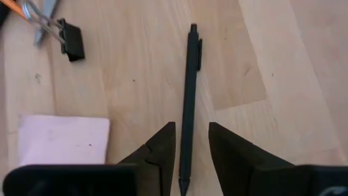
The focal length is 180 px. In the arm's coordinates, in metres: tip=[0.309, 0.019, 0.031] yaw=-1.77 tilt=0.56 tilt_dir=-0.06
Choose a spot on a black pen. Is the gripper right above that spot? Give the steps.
Black pen: pixel (188, 103)
Where the gripper would land: (191, 129)
Offset right in the picture ~ -0.002 m
Offset up in the picture ~ 0.022 m
Picture right, in the arm's axes = (cos(yaw), sin(yaw)) = (cos(-1.77), sin(-1.77)) = (-0.198, -0.980)
Picture up, in the arm's axes = (-sin(yaw), cos(yaw)) = (0.980, -0.198)
Move = offset right * picture right + offset up * picture up = -0.002 * (-0.198, -0.980) + 0.022 * (0.980, -0.198) = (0.022, -0.002) m
Goal = tip + move = (0.309, 0.019) + (0.022, -0.002) = (0.331, 0.017) m
Length of the move = sqrt(0.022**2 + (-0.002)**2) = 0.022 m
Lined up (within 0.02 m)? 0.022 >= 0.02, so no
